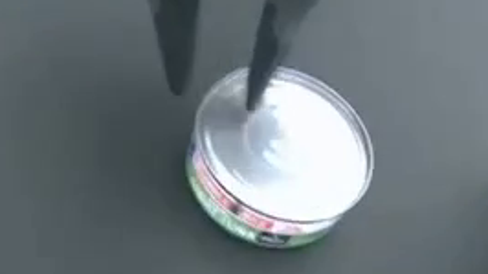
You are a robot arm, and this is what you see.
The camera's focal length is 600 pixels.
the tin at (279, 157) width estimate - 8.3 cm
